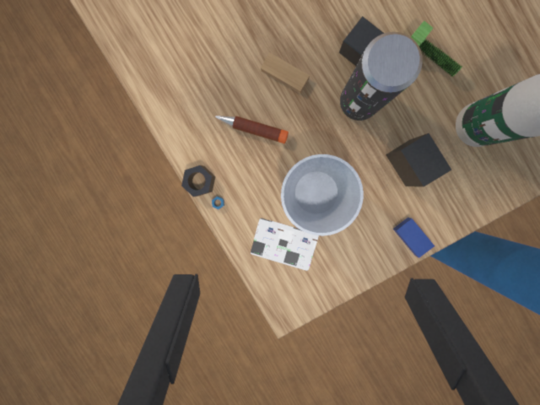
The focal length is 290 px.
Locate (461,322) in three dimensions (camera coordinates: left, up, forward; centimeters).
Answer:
(-7.0, -4.4, 10.7)

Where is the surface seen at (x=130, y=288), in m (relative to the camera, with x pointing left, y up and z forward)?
(0.537, -0.329, 1.132)

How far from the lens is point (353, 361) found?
108.7 centimetres

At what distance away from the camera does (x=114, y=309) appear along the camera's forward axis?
1.14 m

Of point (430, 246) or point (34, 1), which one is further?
point (34, 1)

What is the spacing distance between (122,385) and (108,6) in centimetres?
129.8

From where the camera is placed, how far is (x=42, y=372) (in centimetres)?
118.6

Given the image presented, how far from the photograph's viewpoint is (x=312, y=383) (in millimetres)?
1105

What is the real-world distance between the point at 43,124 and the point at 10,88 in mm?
185

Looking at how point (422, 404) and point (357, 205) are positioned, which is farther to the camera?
point (422, 404)

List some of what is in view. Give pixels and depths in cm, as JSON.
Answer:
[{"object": "block", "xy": [418, 161], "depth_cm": 34.1}, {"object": "card", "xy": [283, 244], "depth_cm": 41.6}, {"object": "can", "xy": [380, 75], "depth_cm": 26.4}, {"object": "cup", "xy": [321, 195], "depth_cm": 40.4}, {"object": "nut", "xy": [214, 204], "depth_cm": 41.4}, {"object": "marker", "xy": [256, 128], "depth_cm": 39.1}]

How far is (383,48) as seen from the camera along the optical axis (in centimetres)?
26.2

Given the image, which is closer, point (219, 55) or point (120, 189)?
point (219, 55)

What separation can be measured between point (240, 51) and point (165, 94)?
120 millimetres

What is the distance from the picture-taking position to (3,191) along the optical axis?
1.14 metres

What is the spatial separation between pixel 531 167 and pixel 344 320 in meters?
0.84

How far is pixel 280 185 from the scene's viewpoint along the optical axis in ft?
1.35

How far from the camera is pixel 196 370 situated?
1136 millimetres
